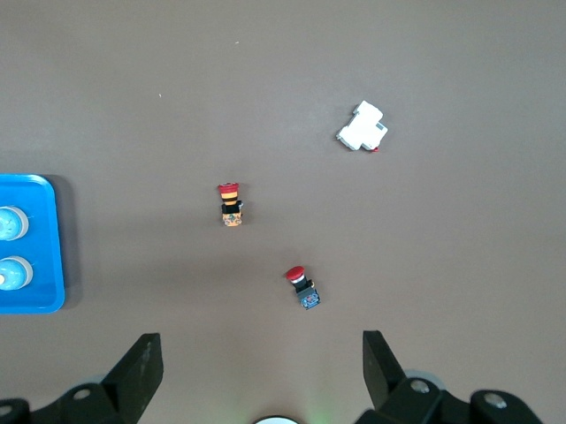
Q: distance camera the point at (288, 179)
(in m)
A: That's 0.646 m.
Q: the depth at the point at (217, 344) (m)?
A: Depth: 0.695 m.
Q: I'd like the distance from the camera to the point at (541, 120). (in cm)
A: 63.7 cm or so.
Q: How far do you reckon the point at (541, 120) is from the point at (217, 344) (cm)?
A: The distance is about 76.4 cm.
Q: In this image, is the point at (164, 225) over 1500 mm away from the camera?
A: Nope.
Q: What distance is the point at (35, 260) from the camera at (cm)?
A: 65.5 cm or so.
